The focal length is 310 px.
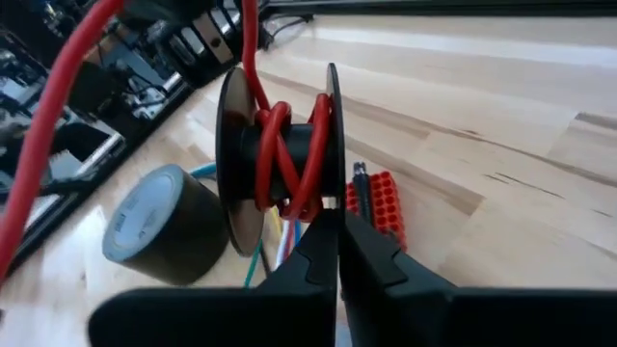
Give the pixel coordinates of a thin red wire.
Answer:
[39, 125]

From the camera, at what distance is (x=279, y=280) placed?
0.197 ft

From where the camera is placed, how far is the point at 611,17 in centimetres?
24.4

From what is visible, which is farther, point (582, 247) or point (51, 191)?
point (51, 191)

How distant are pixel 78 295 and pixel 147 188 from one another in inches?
8.43

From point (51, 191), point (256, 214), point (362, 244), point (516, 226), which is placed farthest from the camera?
point (51, 191)

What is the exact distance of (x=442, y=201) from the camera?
0.748ft

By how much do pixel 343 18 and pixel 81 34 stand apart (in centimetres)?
43.8

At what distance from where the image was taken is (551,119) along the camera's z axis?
221 mm

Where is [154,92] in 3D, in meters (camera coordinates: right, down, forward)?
(-0.321, -0.165, 0.652)

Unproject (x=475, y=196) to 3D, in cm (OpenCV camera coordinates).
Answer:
(11.9, 1.8, 21.8)

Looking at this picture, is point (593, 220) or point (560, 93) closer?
point (593, 220)

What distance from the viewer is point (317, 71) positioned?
0.427 m

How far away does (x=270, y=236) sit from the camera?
29.2 centimetres

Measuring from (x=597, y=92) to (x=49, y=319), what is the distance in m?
0.624

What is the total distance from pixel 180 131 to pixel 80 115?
6.60 inches

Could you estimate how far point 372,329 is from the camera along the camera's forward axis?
0.065 meters

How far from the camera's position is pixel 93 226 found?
502 mm

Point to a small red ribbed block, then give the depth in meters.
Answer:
(380, 201), 0.240 meters
